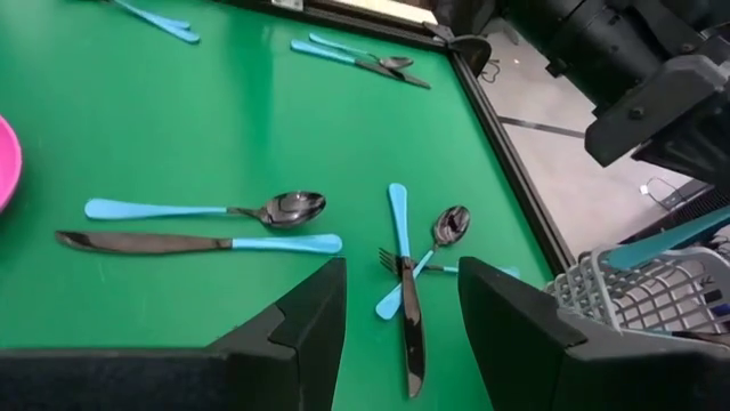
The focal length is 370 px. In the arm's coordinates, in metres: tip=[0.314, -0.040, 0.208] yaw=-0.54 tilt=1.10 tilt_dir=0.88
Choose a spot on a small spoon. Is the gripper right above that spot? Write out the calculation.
Small spoon: pixel (292, 207)
Spot straight below the gripper: below the picture
Offset right in the picture ≈ -0.031 m
Offset up in the picture ≈ 0.174 m
Picture right, in the arm's axes = (cos(yaw), sin(yaw)) = (cos(-0.54), sin(-0.54)) = (0.858, -0.514)
Picture up, in the arm's axes = (-sin(yaw), cos(yaw)) = (0.514, 0.858)
Move = offset right · picture right + offset up · picture up = -0.031 · (0.858, -0.514) + 0.174 · (0.514, 0.858) = (0.063, 0.165) m
Goal = tip + move = (0.314, -0.040) + (0.063, 0.165) = (0.377, 0.125) m
Length of the move = √(0.063² + 0.165²) = 0.177 m
Lined up (within 0.02 m)? 0.177 ≥ 0.02, so no
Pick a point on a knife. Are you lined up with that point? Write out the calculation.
Knife: pixel (396, 190)
Spot straight below the gripper: below the picture
Offset right in the picture ≈ 0.083 m
Offset up in the picture ≈ 0.241 m
Picture right, in the arm's axes = (cos(yaw), sin(yaw)) = (cos(-0.54), sin(-0.54)) = (0.858, -0.514)
Picture up, in the arm's axes = (-sin(yaw), cos(yaw)) = (0.514, 0.858)
Move = offset right · picture right + offset up · picture up = 0.083 · (0.858, -0.514) + 0.241 · (0.514, 0.858) = (0.195, 0.164) m
Goal = tip + move = (0.314, -0.040) + (0.195, 0.164) = (0.509, 0.124) m
Length of the move = √(0.195² + 0.164²) = 0.255 m
Lined up (within 0.02 m)? 0.255 ≥ 0.02, so no
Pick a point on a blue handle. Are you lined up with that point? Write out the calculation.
Blue handle: pixel (325, 244)
Spot straight below the gripper: below the picture
Offset right in the picture ≈ 0.007 m
Offset up in the picture ≈ 0.150 m
Picture right, in the arm's axes = (cos(yaw), sin(yaw)) = (cos(-0.54), sin(-0.54)) = (0.858, -0.514)
Picture up, in the arm's axes = (-sin(yaw), cos(yaw)) = (0.514, 0.858)
Move = offset right · picture right + offset up · picture up = 0.007 · (0.858, -0.514) + 0.150 · (0.514, 0.858) = (0.083, 0.125) m
Goal = tip + move = (0.314, -0.040) + (0.083, 0.125) = (0.397, 0.085) m
Length of the move = √(0.083² + 0.125²) = 0.150 m
Lined up (within 0.02 m)? 0.150 ≥ 0.02, so no
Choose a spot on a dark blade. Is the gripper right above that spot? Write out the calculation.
Dark blade: pixel (130, 243)
Spot straight below the gripper: below the picture
Offset right in the picture ≈ -0.154 m
Offset up in the picture ≈ 0.117 m
Picture right, in the arm's axes = (cos(yaw), sin(yaw)) = (cos(-0.54), sin(-0.54)) = (0.858, -0.514)
Picture up, in the arm's axes = (-sin(yaw), cos(yaw)) = (0.514, 0.858)
Move = offset right · picture right + offset up · picture up = -0.154 · (0.858, -0.514) + 0.117 · (0.514, 0.858) = (-0.072, 0.180) m
Goal = tip + move = (0.314, -0.040) + (-0.072, 0.180) = (0.242, 0.140) m
Length of the move = √((-0.072)² + 0.180²) = 0.194 m
Lined up (within 0.02 m)? 0.194 ≥ 0.02, so no
